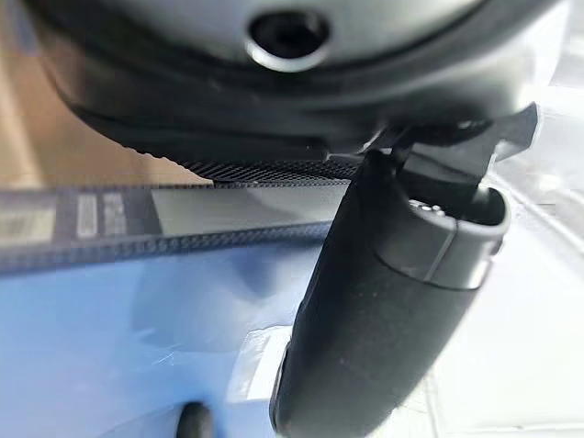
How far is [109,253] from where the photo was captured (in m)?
0.10

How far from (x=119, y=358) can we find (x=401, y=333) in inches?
5.13

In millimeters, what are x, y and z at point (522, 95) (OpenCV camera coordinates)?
(42, -22, 50)

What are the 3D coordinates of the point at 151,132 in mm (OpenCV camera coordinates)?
(-31, -19, 65)

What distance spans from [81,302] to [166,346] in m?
0.04

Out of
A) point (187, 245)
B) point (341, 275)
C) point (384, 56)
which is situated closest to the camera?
point (384, 56)

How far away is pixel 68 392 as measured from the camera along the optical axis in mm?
142

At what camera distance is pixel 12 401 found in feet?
0.44

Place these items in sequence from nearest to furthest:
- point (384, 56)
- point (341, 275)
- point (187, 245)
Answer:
point (384, 56)
point (341, 275)
point (187, 245)

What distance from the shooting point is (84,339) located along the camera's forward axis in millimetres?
122

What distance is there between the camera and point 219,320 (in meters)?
0.13

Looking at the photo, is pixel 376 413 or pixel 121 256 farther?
pixel 121 256

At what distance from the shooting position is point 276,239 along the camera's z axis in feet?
0.34

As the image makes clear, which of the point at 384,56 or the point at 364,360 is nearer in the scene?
the point at 384,56

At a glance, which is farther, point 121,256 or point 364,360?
point 121,256

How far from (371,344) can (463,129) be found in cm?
5.4

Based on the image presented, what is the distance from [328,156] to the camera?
68 millimetres

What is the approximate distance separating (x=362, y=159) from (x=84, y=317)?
0.396 ft

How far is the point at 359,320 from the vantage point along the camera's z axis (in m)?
0.07

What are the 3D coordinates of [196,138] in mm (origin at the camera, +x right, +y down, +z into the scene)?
(-21, -18, 64)

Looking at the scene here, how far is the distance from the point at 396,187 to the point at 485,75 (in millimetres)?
23

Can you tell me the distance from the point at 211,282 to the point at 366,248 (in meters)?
0.07

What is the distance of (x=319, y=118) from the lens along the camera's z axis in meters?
0.06
